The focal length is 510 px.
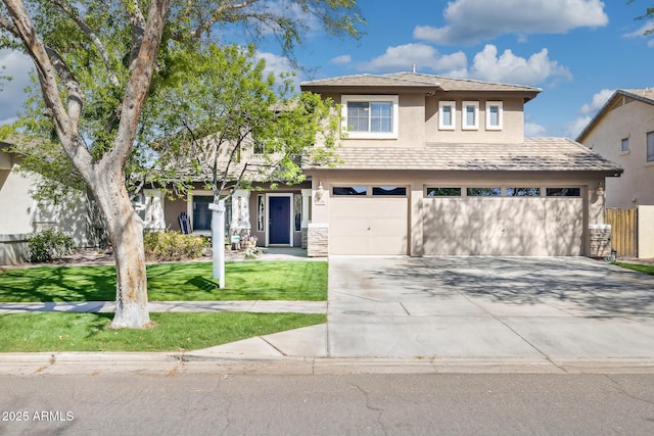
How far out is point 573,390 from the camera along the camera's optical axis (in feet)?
18.4

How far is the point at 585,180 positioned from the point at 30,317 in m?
17.5

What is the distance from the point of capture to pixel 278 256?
18469mm

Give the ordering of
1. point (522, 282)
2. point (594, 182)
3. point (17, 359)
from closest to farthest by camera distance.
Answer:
point (17, 359) → point (522, 282) → point (594, 182)

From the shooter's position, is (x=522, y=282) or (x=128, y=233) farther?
(x=522, y=282)

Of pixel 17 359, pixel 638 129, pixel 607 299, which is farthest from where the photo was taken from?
pixel 638 129

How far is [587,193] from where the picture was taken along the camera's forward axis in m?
18.3

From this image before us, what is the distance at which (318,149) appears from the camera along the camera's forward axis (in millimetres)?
17125

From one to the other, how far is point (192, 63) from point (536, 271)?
11019mm

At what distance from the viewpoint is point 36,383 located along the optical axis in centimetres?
580

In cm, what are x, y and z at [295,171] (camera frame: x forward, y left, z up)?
(1593, 98, 148)

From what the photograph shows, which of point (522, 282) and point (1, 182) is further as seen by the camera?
point (1, 182)

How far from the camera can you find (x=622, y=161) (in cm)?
2567

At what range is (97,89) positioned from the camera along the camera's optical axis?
1497 centimetres

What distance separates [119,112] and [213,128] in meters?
6.20

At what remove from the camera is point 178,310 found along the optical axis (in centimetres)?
925

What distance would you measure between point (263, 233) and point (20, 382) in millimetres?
16807

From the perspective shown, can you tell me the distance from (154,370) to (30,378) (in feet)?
4.59

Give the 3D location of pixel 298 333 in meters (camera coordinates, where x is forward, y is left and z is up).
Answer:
(7.77, 0.43, -1.77)

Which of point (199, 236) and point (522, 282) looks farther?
point (199, 236)

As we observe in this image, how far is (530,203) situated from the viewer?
1834 centimetres

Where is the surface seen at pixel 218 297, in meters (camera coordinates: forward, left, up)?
(10.63, 2.28, -1.67)

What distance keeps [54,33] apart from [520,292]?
11.6m
